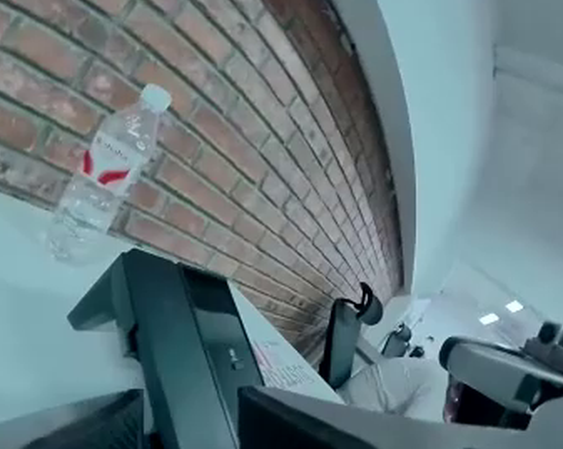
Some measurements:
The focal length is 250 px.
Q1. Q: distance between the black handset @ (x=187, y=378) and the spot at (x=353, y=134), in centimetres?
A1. ~83.6cm.

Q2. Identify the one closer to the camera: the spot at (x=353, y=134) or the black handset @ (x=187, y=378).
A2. The black handset @ (x=187, y=378).

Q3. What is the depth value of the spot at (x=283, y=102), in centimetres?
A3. ~56.7cm.

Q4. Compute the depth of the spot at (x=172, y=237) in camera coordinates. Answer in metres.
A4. ~0.494m.

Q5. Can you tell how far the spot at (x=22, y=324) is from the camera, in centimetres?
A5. ~11.2cm.

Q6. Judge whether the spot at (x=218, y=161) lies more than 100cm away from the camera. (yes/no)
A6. No.

